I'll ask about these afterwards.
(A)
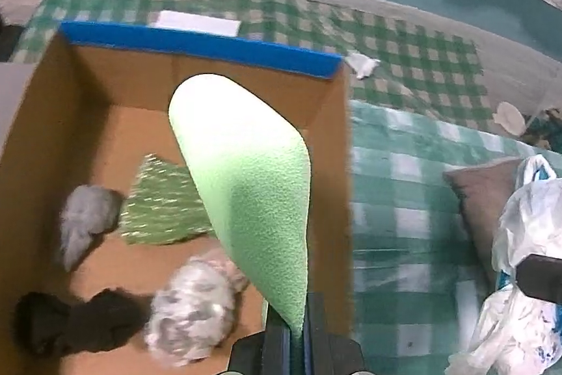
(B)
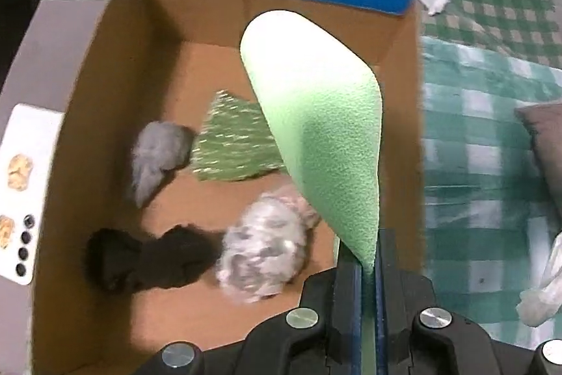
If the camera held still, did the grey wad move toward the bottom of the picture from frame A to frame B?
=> No.
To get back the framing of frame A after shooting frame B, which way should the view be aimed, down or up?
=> Up.
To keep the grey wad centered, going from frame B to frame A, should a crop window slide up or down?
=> Down.
